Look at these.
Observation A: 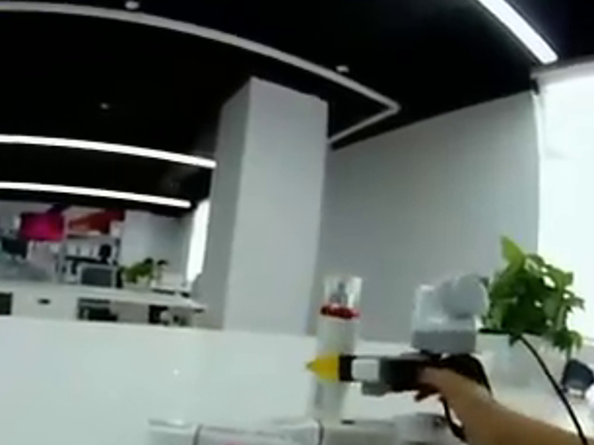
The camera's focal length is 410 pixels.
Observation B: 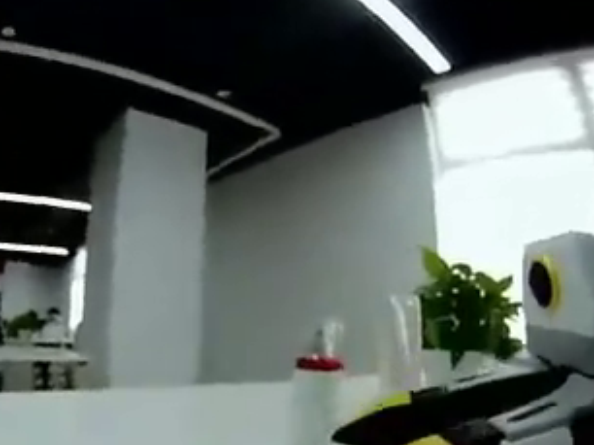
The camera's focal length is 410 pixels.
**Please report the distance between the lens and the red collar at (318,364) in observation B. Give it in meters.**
0.36 m

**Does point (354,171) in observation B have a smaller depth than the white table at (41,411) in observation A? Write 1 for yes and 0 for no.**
0

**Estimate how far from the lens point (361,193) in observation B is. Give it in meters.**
3.04 m

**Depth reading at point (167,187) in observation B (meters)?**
3.02 m

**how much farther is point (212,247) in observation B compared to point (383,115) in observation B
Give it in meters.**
1.23 m

